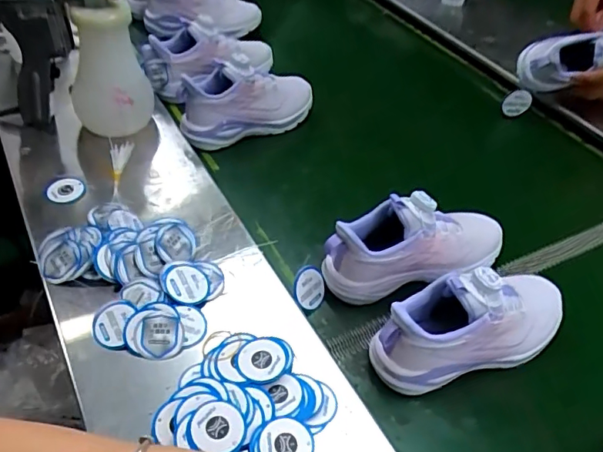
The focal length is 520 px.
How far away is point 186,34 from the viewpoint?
31.30 inches

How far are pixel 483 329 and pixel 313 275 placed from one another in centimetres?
18.4

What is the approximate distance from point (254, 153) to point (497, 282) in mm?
426

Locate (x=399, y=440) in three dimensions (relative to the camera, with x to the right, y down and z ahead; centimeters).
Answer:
(9.2, 20.3, 48.7)

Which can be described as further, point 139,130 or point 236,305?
point 139,130

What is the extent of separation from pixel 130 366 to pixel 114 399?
35 millimetres

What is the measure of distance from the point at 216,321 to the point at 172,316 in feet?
0.147

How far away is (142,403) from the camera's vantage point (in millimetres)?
457

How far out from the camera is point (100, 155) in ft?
2.256

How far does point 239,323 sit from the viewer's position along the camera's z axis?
1.706 ft

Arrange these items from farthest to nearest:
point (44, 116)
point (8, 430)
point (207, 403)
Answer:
point (44, 116) → point (207, 403) → point (8, 430)

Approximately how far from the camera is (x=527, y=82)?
33.27 inches

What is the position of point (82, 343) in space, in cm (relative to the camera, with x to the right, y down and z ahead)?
(-21.4, 11.4, 48.8)

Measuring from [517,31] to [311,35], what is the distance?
0.385 metres

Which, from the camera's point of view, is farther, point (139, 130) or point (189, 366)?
point (139, 130)

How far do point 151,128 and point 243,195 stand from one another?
161mm

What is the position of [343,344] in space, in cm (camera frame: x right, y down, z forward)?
(4.3, 12.7, 55.3)

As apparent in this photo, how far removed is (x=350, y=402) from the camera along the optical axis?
481 millimetres

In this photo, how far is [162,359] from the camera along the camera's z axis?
48.9 cm

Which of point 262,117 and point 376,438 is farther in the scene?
point 262,117

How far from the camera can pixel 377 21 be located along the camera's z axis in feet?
3.551

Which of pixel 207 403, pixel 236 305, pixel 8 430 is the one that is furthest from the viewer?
pixel 236 305

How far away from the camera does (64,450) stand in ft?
1.033
